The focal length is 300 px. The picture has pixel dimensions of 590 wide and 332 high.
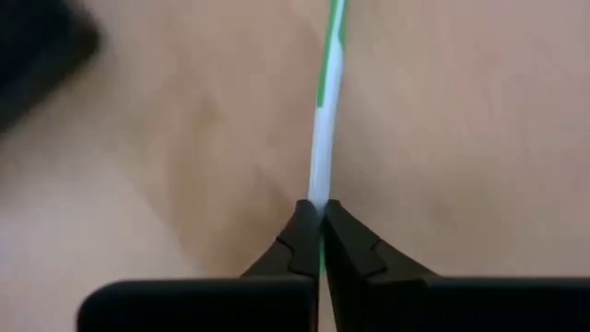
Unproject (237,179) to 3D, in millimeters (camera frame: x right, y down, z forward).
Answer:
(-22, 6, 116)

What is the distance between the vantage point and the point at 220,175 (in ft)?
0.38

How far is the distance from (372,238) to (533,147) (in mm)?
74

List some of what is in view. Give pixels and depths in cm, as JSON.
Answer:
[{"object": "green-white toothbrush", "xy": [324, 111], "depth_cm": 11.1}]

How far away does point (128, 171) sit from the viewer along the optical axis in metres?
0.12

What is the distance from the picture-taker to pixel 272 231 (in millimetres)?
115

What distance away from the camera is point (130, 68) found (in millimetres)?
118

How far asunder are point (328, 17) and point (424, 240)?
8.9cm

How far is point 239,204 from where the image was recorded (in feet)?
0.38

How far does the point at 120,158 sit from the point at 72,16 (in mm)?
53

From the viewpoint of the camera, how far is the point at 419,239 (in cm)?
10.9

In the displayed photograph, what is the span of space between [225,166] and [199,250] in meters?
0.04

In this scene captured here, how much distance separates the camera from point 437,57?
0.348 feet

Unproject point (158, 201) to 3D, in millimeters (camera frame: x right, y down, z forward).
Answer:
(-54, 15, 119)

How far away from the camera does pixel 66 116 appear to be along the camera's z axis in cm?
12.2

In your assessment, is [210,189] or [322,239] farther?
[210,189]

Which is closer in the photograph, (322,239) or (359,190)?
(322,239)
